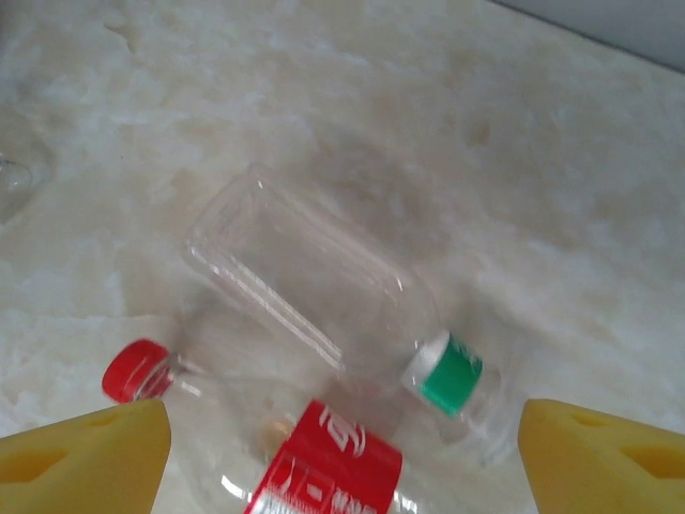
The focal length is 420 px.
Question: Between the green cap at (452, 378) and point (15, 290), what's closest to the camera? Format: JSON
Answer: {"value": "green cap at (452, 378)"}

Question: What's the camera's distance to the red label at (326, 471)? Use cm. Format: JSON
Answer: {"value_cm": 15.8}

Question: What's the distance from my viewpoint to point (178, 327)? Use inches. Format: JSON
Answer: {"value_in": 8.9}

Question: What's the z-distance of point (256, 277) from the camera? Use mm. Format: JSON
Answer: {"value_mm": 230}

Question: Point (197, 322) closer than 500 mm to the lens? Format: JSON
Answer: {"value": true}

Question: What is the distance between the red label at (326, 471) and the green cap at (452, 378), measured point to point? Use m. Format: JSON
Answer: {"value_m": 0.062}

